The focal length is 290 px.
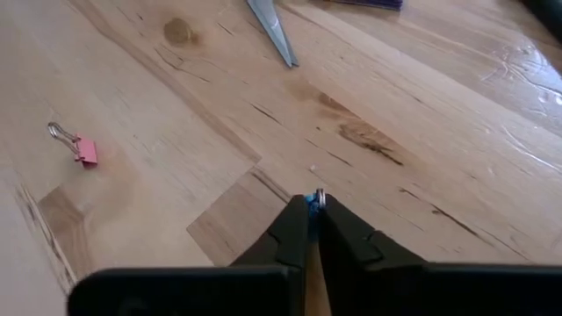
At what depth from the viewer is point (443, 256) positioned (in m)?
0.10

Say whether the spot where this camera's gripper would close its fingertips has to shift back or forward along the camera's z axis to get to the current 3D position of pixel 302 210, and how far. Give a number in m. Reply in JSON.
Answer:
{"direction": "back", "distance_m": 0.020}

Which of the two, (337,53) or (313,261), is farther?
(337,53)

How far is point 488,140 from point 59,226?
191mm

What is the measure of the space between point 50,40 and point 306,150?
0.617ft

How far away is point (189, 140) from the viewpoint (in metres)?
0.14

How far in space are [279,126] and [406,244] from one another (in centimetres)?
7.2

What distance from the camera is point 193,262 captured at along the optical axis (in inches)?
4.42

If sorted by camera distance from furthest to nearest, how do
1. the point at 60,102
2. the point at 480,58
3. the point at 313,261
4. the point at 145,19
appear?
the point at 145,19
the point at 60,102
the point at 480,58
the point at 313,261

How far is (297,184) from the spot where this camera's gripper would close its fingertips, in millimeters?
14

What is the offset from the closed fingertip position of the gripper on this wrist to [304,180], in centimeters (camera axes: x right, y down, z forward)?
(-0.3, -0.9, 1.1)

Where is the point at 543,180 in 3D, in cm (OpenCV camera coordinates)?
(9.8, 0.9, 10.8)

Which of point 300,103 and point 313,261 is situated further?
point 300,103

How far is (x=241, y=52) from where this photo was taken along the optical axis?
157mm

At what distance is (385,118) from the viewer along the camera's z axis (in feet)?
0.42

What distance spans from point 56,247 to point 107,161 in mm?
42

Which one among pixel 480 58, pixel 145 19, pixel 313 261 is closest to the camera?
pixel 313 261

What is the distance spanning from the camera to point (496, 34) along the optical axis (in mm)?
139

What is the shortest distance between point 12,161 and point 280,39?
154 millimetres

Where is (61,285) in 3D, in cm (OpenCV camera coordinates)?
(-9.2, 5.2, 11.5)

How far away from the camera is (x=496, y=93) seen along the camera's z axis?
12.6cm

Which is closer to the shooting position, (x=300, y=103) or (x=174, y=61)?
(x=300, y=103)

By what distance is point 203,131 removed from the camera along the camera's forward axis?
0.452 feet

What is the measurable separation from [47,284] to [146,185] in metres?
0.05

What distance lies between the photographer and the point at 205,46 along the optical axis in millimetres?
162

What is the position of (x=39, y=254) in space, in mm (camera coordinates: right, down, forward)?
(-108, 42, 122)

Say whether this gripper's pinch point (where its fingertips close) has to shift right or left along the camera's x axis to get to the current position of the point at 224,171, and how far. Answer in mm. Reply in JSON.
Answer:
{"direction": "left", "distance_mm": 38}
